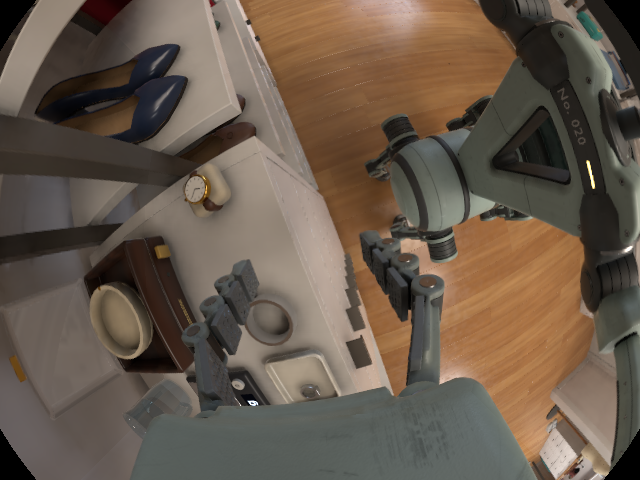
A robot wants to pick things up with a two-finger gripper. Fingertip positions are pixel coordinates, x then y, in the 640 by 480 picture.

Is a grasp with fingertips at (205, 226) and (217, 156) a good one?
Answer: Yes

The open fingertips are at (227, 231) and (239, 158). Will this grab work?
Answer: No

